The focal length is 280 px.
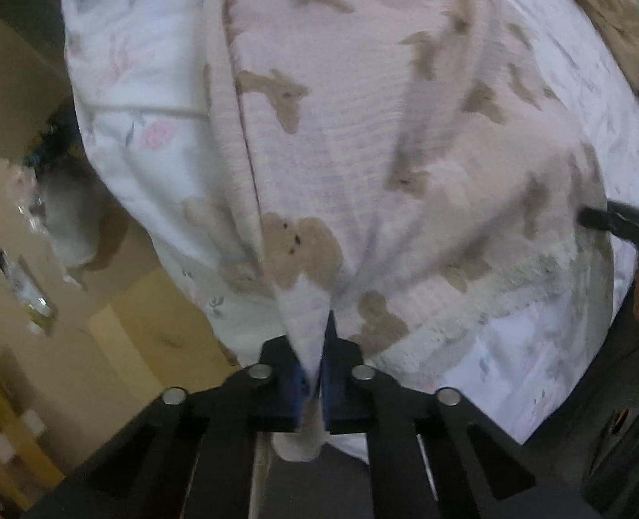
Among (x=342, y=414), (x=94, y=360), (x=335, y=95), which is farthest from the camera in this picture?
(x=94, y=360)

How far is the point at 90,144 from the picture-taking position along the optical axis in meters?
0.112

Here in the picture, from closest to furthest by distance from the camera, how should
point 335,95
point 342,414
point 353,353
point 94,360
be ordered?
point 342,414, point 353,353, point 335,95, point 94,360

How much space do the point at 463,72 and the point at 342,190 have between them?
118 millimetres

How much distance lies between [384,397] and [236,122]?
9.9 centimetres

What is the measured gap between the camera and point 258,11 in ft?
0.344

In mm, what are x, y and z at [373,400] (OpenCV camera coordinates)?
(14, 36, 64)

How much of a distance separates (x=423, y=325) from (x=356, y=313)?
0.037m

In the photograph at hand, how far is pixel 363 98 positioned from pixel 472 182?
0.225 feet

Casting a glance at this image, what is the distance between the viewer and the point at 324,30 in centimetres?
11.3

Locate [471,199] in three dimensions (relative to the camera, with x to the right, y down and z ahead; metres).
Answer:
(0.076, -0.029, 0.122)

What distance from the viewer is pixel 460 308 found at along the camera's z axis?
13.4 centimetres

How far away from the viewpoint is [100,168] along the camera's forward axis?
0.386 feet

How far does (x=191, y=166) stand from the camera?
0.105m

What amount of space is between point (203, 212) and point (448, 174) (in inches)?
4.59

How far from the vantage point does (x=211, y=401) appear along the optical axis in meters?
0.063

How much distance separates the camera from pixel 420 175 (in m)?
0.123

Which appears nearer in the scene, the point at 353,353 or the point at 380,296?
the point at 353,353

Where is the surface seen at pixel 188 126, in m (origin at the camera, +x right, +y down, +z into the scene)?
(-0.058, -0.059, 0.103)

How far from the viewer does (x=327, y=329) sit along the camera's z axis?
3.72 inches

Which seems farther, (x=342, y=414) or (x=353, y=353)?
(x=353, y=353)

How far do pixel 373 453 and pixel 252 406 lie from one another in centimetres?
3.2
